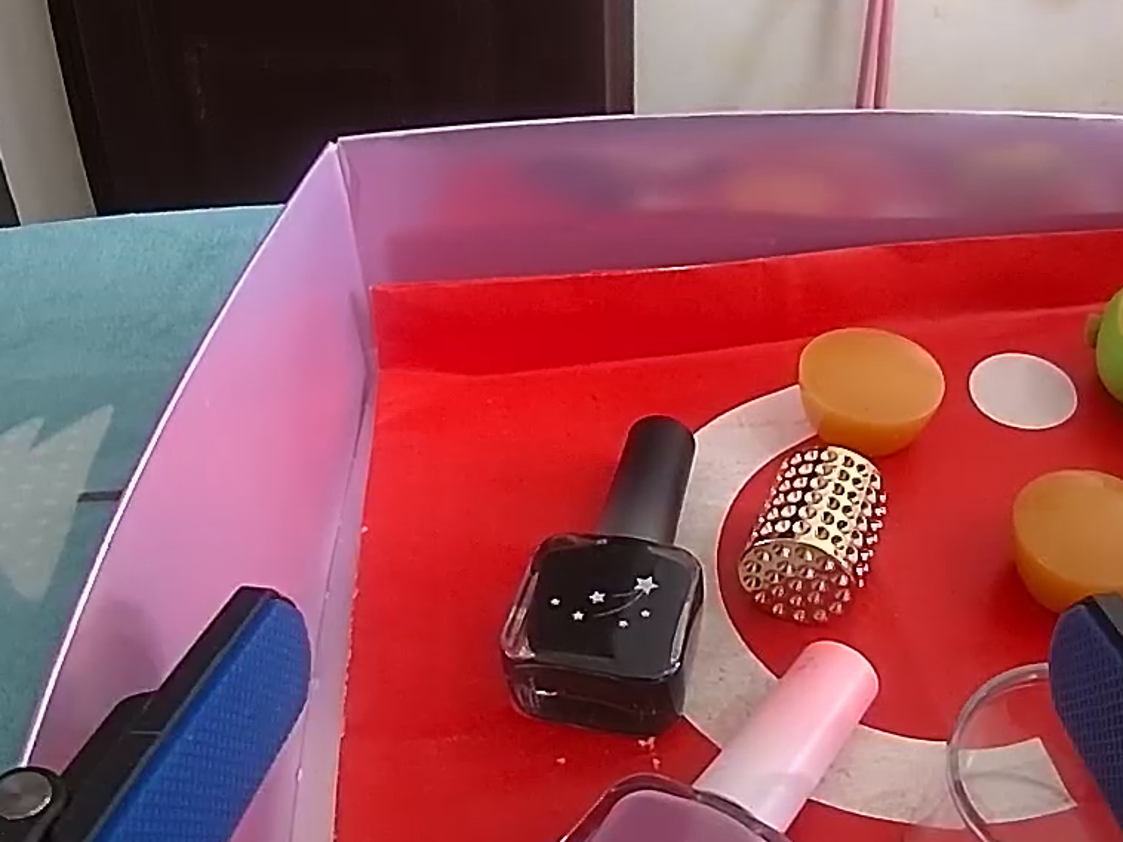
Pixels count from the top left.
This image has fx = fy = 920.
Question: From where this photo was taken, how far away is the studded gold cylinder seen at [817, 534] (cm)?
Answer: 17.4 cm

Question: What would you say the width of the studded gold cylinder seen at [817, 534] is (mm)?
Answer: 23 mm

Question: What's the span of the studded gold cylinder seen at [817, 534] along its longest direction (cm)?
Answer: 3.8 cm

